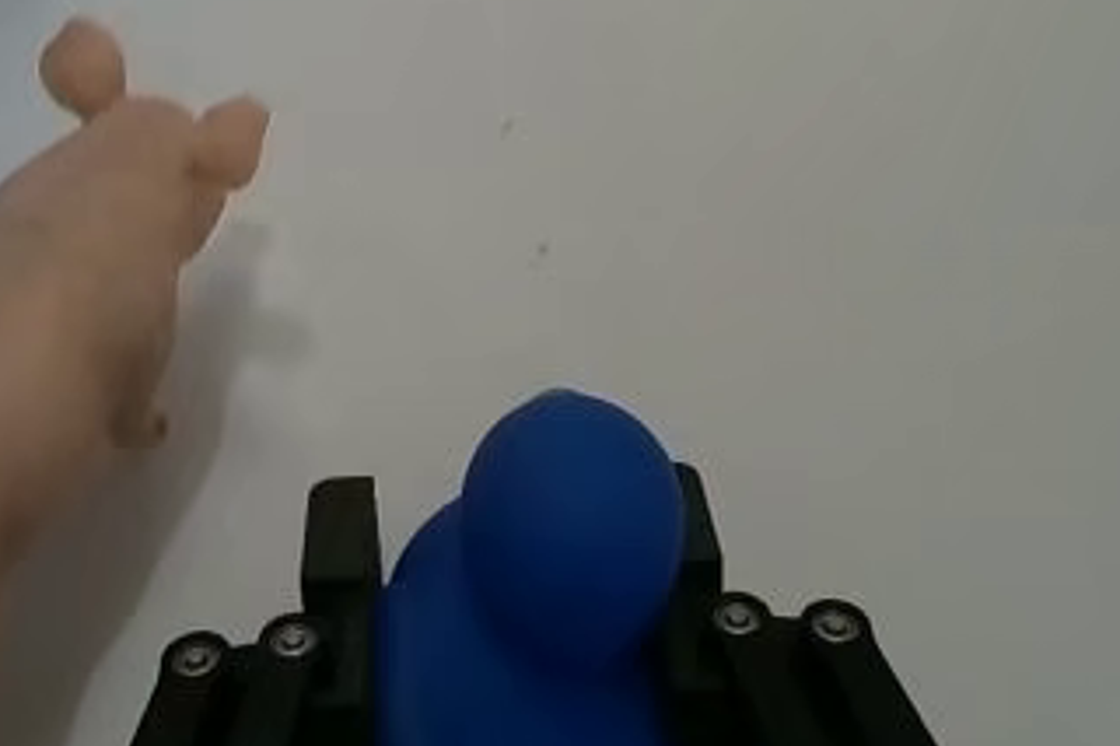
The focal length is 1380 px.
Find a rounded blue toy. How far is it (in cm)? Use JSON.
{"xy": [568, 457], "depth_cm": 14.8}
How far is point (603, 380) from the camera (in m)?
0.208
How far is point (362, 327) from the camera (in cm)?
20.7
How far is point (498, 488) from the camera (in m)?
0.149
